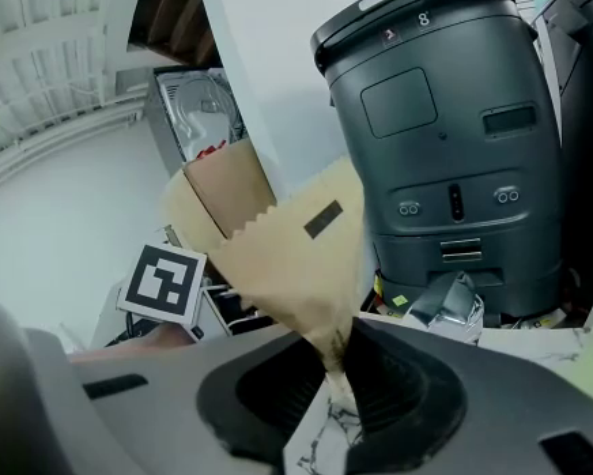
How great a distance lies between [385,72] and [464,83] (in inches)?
6.65

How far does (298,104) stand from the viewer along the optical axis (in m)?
0.607

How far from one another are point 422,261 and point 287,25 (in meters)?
0.973

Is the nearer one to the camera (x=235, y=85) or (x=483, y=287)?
(x=483, y=287)

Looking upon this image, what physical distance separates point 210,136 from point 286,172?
982 mm

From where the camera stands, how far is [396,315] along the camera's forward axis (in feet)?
2.279

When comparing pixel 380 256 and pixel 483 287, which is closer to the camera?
pixel 483 287

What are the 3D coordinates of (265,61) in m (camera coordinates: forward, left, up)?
(0.513, 0.118, 0.537)

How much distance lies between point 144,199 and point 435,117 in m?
2.829

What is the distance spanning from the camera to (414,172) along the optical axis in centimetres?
40.5

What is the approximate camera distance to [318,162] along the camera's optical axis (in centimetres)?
67.4

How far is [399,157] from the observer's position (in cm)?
41.2

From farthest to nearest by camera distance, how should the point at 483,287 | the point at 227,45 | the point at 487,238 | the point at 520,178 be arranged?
the point at 227,45
the point at 483,287
the point at 487,238
the point at 520,178

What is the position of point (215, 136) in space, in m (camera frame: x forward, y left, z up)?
(1.273, 0.565, 0.658)

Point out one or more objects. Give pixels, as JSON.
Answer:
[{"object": "flat tan paper packet", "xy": [284, 255]}]

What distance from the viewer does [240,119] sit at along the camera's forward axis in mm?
1387

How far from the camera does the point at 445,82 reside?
0.266 m

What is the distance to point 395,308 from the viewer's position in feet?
2.208
